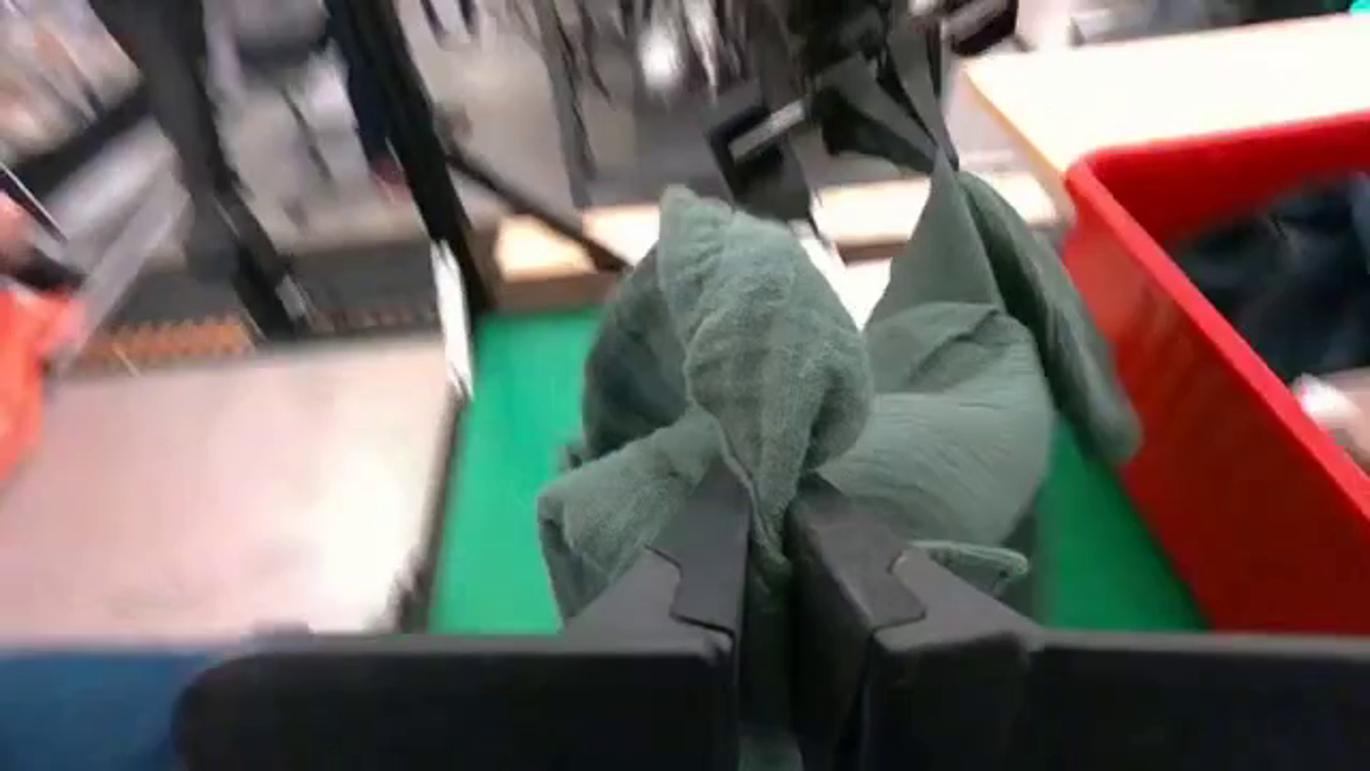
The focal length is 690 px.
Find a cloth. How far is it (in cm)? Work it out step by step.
Position in the image: (1276, 266)
Edge pixels: (1269, 208), (1302, 372)
Apparent size = sqrt((1302 - 1269)**2 + (372 - 208)**2) = 167 px
Actual size ~ 14.5 cm
Depth = focal length * actual size / apparent size = 690 * 14.5 / 167 = 59.9 cm
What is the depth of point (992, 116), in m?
1.061
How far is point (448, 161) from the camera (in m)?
0.681
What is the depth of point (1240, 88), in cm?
97.6
